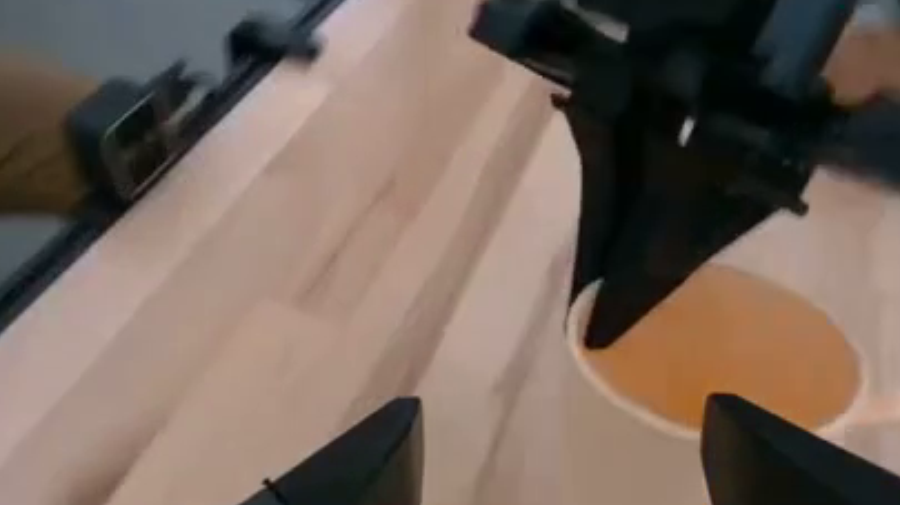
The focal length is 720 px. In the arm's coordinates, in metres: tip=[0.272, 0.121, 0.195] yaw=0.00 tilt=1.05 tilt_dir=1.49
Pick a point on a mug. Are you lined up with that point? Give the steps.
Mug: pixel (721, 352)
Spot straight below the gripper: below the picture
Error right in the picture: about 0.084 m
Error up in the picture: about 0.089 m
Picture right, in the arm's axes = (cos(yaw), sin(yaw)) = (cos(0.00), sin(0.00)) = (1.000, 0.000)
Picture up, in the arm's axes = (-sin(yaw), cos(yaw)) = (0.000, 1.000)
Move = error right * picture right + error up * picture up = 0.084 * (1.000, 0.000) + 0.089 * (0.000, 1.000) = (0.084, 0.089) m
New position = tip + move = (0.272, 0.121) + (0.084, 0.089) = (0.356, 0.210) m
Length of the move = sqrt(0.084^2 + 0.089^2) = 0.122 m
Lined up (within 0.02 m)? 0.122 >= 0.02, so no
